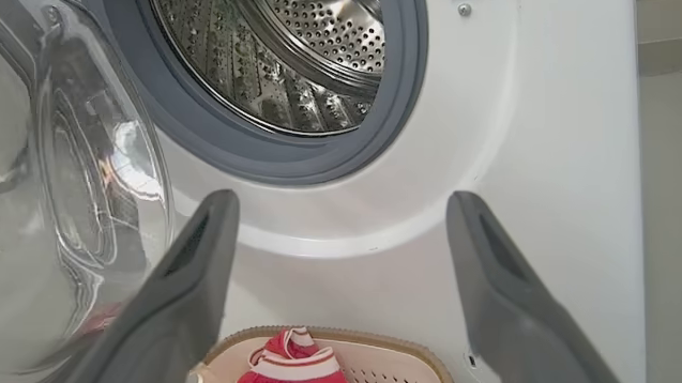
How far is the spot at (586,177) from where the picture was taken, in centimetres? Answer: 35.6 centimetres.
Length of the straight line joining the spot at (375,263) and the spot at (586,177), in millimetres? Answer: 213 millimetres.
